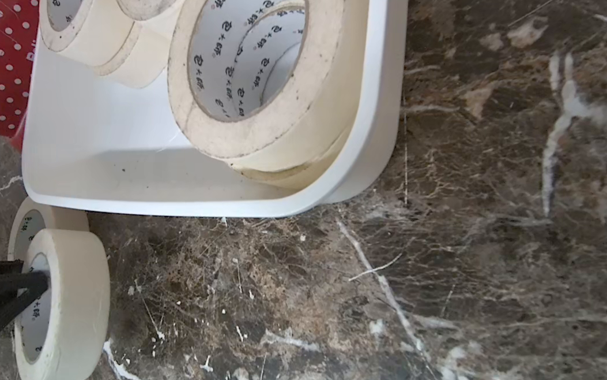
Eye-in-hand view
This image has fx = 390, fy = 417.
In this image, the depth of point 486,371 is roughly 19.1cm.
The distance from the camera to point 233,32 is 23.7cm.
Along the camera's viewing axis, point 490,44 is 20.9cm out.
